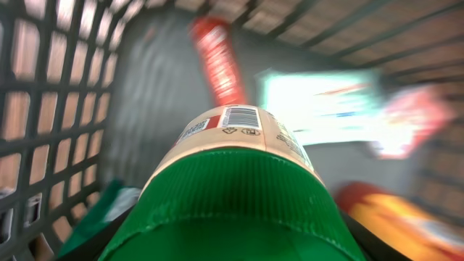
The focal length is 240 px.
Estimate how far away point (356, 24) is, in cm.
17.8
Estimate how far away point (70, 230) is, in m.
0.20
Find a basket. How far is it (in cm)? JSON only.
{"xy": [92, 125], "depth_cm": 20.6}
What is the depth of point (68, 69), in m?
0.16
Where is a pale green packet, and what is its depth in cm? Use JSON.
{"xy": [326, 104], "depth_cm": 24.4}
